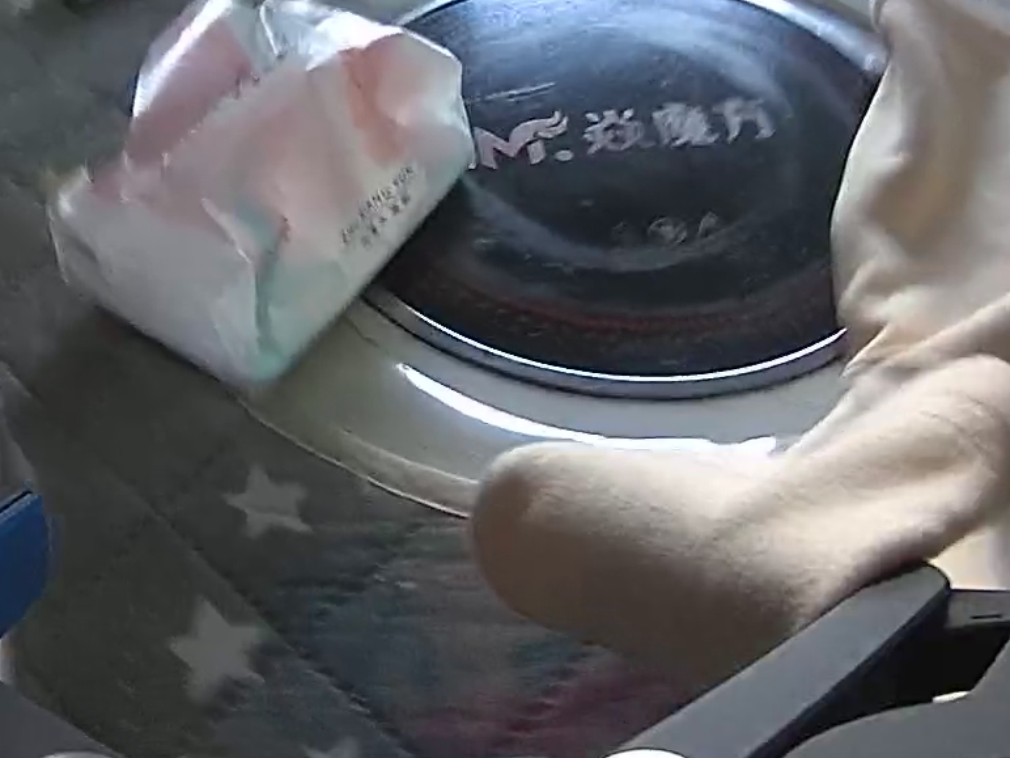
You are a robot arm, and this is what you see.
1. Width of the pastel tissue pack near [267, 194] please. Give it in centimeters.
Roughly 8.7 cm
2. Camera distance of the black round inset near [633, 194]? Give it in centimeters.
Roughly 31.8 cm
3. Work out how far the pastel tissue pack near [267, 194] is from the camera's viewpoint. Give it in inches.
Roughly 9.7 in
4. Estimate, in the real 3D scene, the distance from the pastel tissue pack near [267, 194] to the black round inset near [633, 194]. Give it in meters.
Roughly 0.136 m
